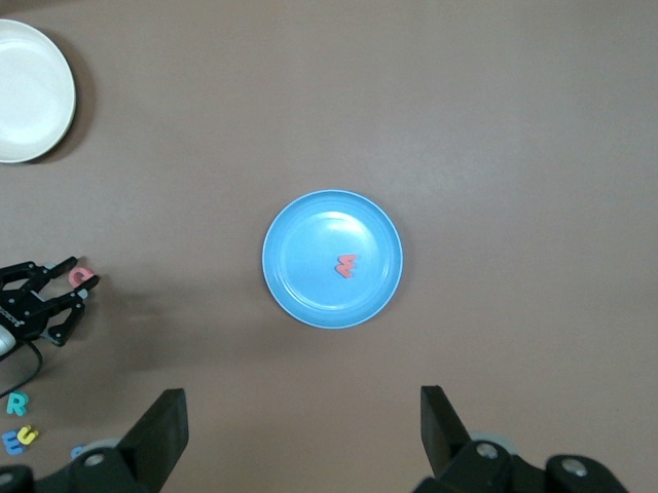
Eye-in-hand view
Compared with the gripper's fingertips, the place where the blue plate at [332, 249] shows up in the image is higher.
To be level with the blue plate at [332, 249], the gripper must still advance 42cm.
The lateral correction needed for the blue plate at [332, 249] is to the right.
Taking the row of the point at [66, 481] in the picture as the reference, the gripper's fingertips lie above it.
